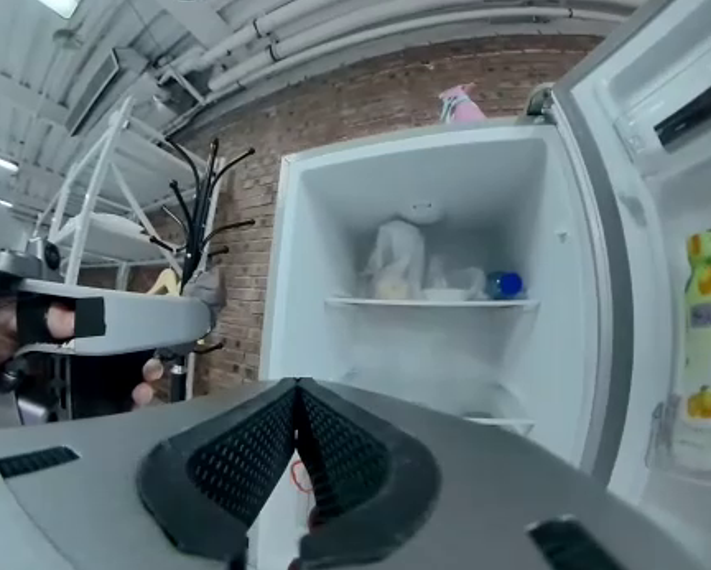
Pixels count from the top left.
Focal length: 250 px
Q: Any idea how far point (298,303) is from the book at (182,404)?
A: I don't see the book anywhere in the frame.
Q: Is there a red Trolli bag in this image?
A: No.
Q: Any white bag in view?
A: Yes.
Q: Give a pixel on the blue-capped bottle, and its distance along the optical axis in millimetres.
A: (504,284), 485 mm
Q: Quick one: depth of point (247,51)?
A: 950 mm.
